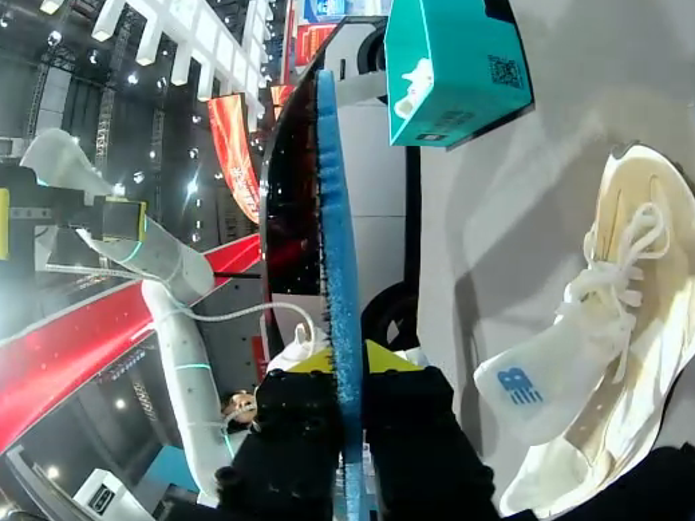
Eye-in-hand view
Checking the spot at pixel (268, 276) against the spot at pixel (301, 91), the farther from the camera turns out to be the spot at pixel (268, 276).
From the viewpoint of this photo, the spot at pixel (134, 214) is 0.13 m away.
Measured from the camera, the spot at pixel (579, 193) is 0.21 m away.
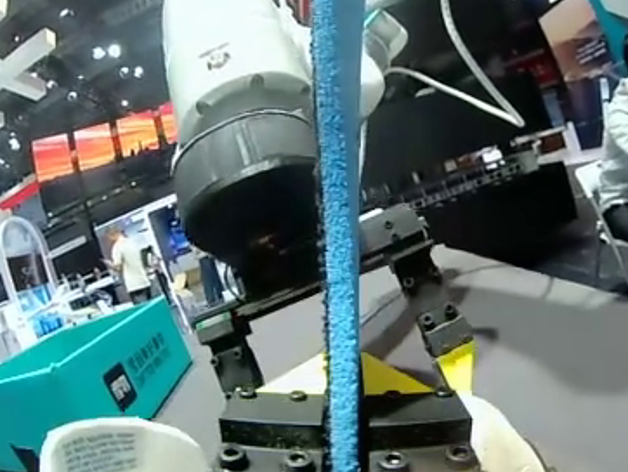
Checking the spot at pixel (217, 214) against the spot at pixel (535, 193), the farther from the camera turns out to be the spot at pixel (535, 193).
From the viewpoint of this photo, the spot at pixel (278, 328) is 0.73 m away.
Measured from the camera, the spot at pixel (273, 257) is 0.18 m away.
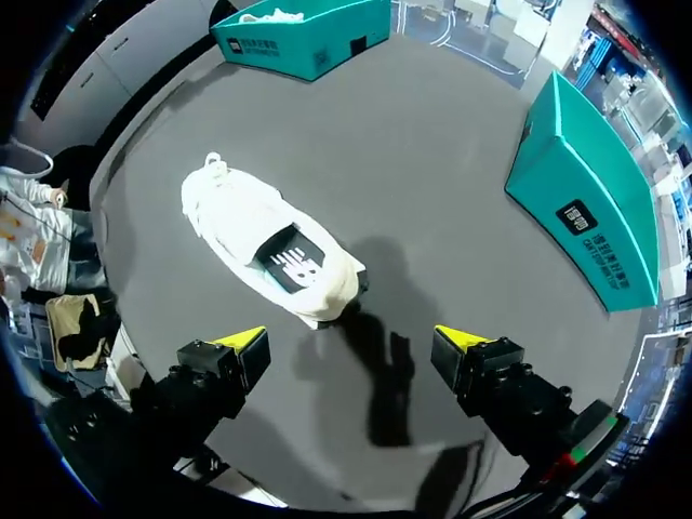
Checking the spot at pixel (494, 289) against the spot at pixel (242, 69), the farther from the camera turns out to be the spot at pixel (242, 69).
From the viewpoint of this photo, the spot at pixel (375, 68) is 0.37 m away.
Measured from the camera, the spot at pixel (362, 360) is 0.24 m away.
